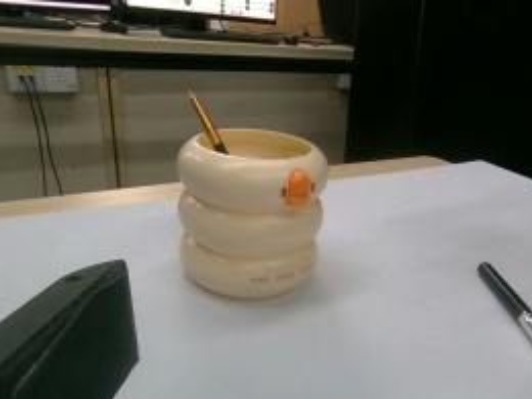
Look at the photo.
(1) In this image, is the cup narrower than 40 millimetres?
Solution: nope
